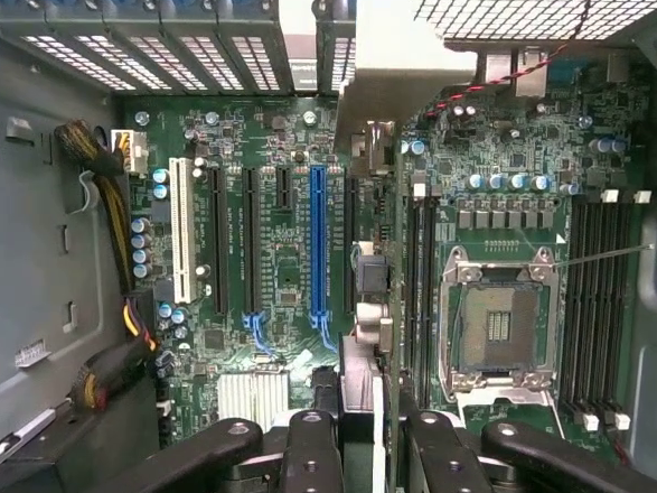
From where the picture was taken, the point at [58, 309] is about 21.2 centimeters away.
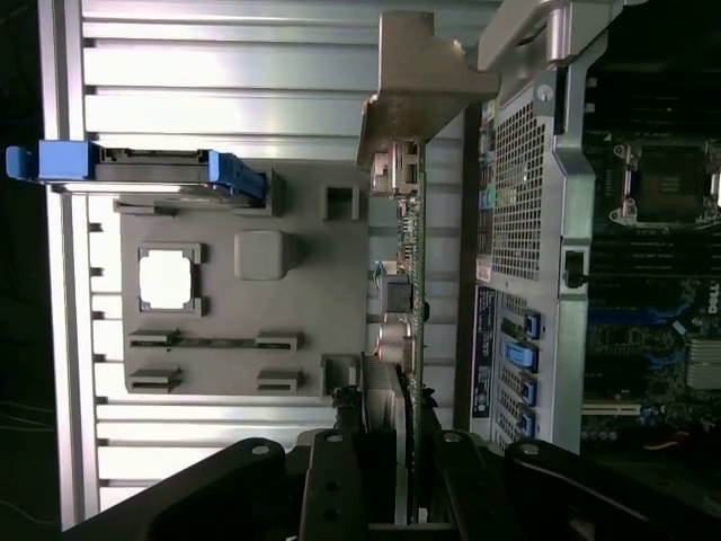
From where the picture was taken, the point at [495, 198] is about 34.3 centimeters away.
